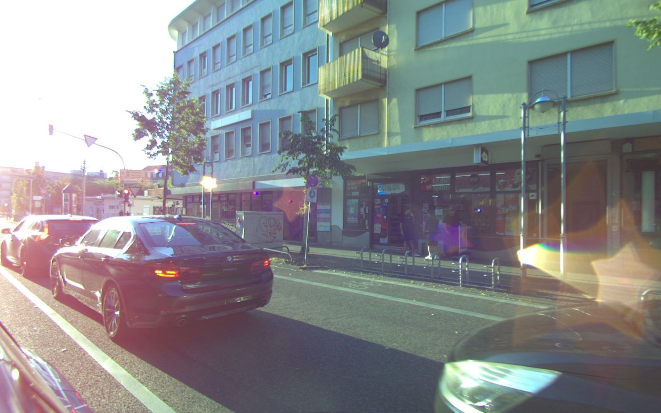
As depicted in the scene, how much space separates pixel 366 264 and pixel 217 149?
1613 cm

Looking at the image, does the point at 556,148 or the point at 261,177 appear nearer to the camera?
the point at 556,148

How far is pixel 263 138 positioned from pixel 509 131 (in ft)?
45.4

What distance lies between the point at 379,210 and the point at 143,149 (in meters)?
12.6

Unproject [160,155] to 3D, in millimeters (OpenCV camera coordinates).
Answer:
(-8835, -2581, 18415)

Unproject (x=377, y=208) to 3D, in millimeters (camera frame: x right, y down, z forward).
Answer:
(2270, 141, 14851)

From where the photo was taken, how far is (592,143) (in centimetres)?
973

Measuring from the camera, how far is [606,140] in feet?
31.2

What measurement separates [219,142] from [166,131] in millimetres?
5577

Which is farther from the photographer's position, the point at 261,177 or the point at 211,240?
the point at 261,177

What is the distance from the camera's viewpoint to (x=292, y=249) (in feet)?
50.8

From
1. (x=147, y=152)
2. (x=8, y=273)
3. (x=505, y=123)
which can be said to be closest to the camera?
(x=8, y=273)

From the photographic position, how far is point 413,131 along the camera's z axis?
13.7 metres

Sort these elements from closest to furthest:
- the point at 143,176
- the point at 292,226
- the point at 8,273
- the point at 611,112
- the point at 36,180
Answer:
the point at 8,273 < the point at 611,112 < the point at 292,226 < the point at 143,176 < the point at 36,180

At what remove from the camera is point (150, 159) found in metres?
17.6

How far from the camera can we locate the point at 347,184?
15.9 m

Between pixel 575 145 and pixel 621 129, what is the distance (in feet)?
3.98

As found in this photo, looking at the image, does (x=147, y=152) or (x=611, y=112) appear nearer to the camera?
(x=611, y=112)

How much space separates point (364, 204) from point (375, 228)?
1.19 m

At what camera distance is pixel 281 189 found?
17.5 metres

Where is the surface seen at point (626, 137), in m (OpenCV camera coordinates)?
(8.30, -1.81, 9.45)

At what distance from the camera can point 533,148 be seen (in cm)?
1097

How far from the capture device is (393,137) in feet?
47.1
